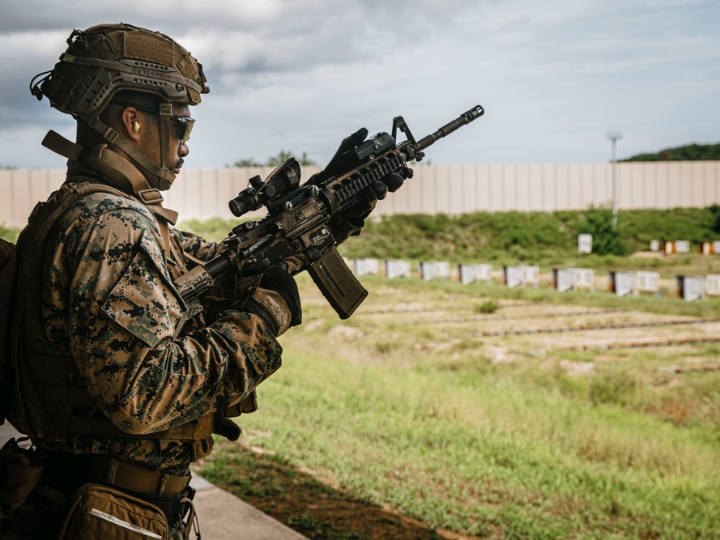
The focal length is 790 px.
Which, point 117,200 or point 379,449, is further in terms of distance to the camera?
point 379,449

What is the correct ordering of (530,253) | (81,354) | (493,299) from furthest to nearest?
(530,253) → (493,299) → (81,354)

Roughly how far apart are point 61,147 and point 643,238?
1990 inches

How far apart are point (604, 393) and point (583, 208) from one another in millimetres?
43395

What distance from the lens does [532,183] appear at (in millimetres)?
49760

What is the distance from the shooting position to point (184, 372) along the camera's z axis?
5.88 feet

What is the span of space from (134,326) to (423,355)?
1133 centimetres

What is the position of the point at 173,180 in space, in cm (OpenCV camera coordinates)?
(-53, -25, 221)

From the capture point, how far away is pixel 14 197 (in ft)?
113

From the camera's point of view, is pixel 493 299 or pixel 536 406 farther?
pixel 493 299

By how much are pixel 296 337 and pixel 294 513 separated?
10.3 metres

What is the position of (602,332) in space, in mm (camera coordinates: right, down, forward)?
(4558, 1170, 14837)

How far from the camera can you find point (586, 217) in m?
49.1

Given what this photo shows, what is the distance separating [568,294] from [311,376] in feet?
46.3

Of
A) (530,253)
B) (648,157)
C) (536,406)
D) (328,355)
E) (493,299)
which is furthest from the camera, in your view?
(648,157)

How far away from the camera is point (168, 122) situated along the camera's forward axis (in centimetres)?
211

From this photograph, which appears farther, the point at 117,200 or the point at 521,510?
the point at 521,510

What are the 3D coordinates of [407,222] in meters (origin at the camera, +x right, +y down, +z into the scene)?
(2.88, -2.88, 47.44)

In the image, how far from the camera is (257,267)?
8.07ft

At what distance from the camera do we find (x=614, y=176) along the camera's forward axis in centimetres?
5119

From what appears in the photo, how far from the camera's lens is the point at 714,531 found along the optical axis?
14.9 feet

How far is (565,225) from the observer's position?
4936cm

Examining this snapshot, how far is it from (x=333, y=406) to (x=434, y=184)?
41.5 m
